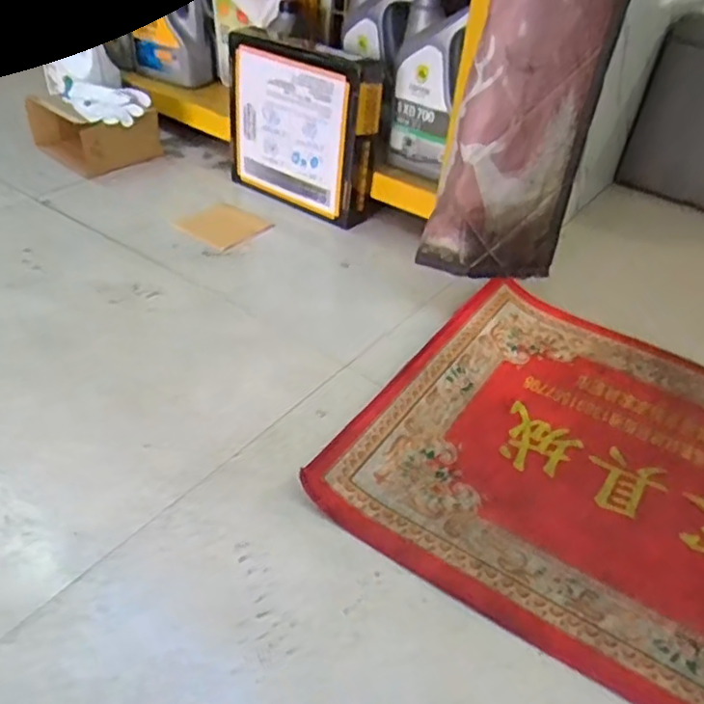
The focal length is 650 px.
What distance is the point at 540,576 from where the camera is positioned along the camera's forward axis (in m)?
0.71

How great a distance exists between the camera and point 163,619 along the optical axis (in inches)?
25.48

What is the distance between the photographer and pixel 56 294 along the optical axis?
1.05 m

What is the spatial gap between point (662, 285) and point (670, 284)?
0.02 metres

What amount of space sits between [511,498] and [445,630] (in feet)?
0.68

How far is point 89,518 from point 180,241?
0.62m

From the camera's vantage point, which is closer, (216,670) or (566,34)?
(216,670)

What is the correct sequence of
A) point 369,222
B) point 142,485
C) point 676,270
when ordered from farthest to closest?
point 676,270
point 369,222
point 142,485

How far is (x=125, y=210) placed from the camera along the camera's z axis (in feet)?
4.32

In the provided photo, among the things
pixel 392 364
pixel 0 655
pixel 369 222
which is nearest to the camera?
pixel 0 655

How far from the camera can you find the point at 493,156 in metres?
0.92

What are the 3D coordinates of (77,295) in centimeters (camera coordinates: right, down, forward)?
(-44.9, -9.2, 105.9)

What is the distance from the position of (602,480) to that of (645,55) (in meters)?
0.95

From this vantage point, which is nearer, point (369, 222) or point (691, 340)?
point (369, 222)

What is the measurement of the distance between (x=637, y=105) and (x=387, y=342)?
928 millimetres

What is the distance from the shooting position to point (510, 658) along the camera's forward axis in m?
0.64

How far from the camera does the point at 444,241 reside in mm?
1014

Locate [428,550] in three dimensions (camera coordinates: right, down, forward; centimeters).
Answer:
(8.6, 22.2, 72.6)

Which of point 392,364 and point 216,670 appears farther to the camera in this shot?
point 392,364

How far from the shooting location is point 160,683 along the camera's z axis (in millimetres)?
600

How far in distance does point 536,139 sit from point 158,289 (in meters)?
0.65

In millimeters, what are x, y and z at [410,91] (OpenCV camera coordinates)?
(110, -490, 1216)

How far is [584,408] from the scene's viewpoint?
94.4cm
